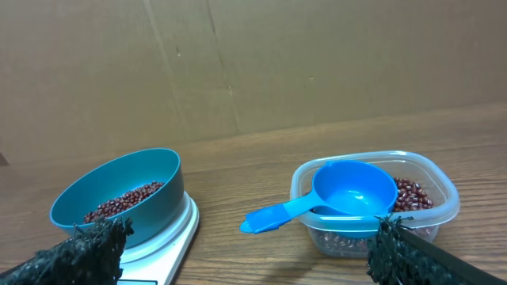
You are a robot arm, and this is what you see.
How far is the fingertip position from the small blue scoop at <354, 190> (metres)? Roughly is fine. Number only.
Answer:
0.26
The gripper must shift which way to line up with the round deep blue bowl at <152, 165>, left or right?
Answer:
left
Quick check: fingertips to the scale at <152, 260>, along the approach axis, how far (metres)? Roughly is fine. Number only.
Answer:
0.15
For alignment with the scale at <152, 260>, how should the TCP move sideways and vertically in the tool frame (metres)? Roughly is fine. Number only. Use signs: + is right and up.
Answer:
(-0.12, -0.19)
